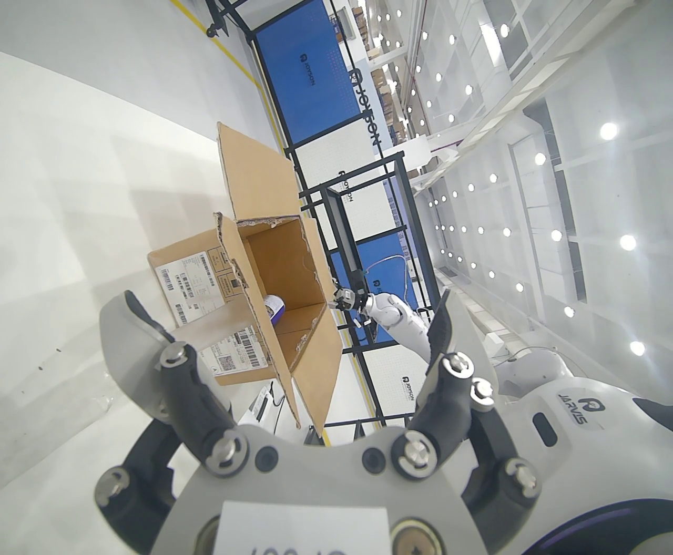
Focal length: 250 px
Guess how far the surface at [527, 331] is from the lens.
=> It's roughly 470.6cm from the lens.
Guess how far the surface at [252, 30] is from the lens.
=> It's roughly 298.8cm from the lens.
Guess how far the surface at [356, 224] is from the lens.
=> It's roughly 327.4cm from the lens.
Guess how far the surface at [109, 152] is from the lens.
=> It's roughly 34.7cm from the lens.
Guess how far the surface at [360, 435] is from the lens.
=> It's roughly 168.1cm from the lens.
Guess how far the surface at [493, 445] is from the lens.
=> It's roughly 7.1cm from the lens.
